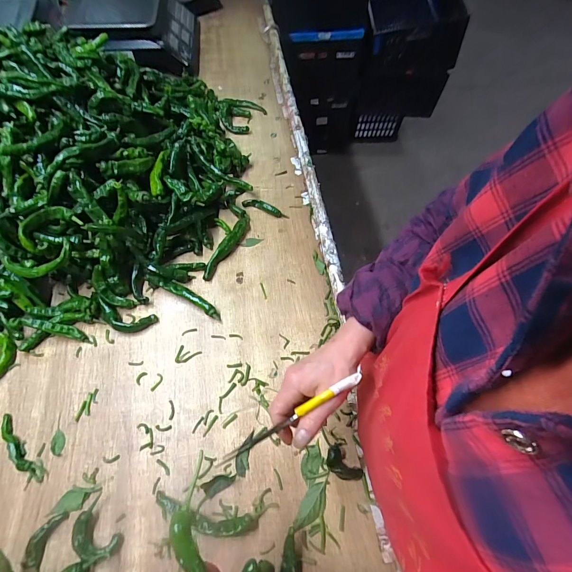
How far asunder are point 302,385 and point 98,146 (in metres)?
0.534

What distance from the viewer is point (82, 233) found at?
57.0 cm

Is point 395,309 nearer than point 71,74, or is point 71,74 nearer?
point 395,309

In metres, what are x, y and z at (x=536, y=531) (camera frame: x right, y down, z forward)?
(0.119, 0.117, 0.156)

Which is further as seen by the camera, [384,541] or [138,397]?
[138,397]

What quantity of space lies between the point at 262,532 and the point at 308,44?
5.994ft

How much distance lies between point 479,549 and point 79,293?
688mm

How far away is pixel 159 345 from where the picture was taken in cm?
57.3

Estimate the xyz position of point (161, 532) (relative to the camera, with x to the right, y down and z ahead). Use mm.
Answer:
(-168, 332, 442)

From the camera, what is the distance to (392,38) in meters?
1.592

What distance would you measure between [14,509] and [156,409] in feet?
0.707

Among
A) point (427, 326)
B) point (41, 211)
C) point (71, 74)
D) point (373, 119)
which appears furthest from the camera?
point (373, 119)

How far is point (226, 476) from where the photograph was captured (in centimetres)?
47.4

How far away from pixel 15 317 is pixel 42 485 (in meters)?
0.270

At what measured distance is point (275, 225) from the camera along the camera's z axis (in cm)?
71.1

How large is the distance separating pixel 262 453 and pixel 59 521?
0.926 feet

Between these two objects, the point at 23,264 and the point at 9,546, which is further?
the point at 23,264

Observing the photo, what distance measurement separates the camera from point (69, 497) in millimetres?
457

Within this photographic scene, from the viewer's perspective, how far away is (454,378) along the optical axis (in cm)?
23.8

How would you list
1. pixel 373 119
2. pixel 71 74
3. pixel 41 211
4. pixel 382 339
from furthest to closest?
pixel 373 119, pixel 71 74, pixel 41 211, pixel 382 339

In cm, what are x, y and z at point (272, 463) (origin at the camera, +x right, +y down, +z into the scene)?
(-1.9, 26.2, 48.6)

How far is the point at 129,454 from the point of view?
0.489 meters

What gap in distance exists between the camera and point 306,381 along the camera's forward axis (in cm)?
35.1
